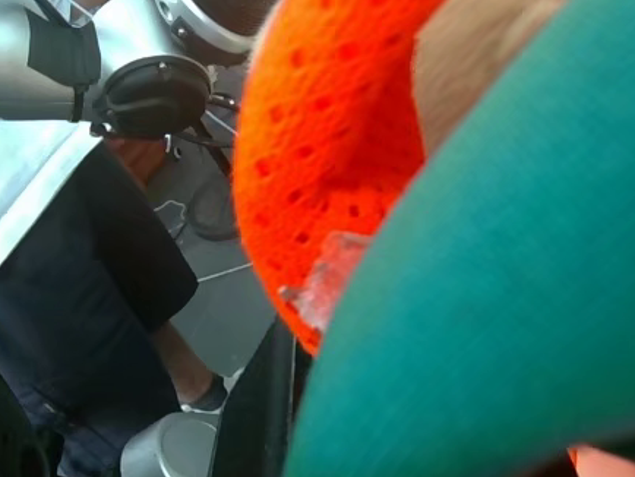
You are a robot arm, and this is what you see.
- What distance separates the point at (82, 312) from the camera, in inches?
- Its depth is about 26.4 inches.
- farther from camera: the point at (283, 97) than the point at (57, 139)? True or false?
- False.
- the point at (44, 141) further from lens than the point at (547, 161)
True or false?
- True.
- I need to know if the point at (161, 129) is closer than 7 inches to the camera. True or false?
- False.
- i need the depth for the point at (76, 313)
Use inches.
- 26.3 inches or so.
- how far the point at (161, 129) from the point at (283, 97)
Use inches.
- About 11.1 inches, straight-line.
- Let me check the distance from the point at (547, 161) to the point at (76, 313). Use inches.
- My estimate is 27.3 inches.
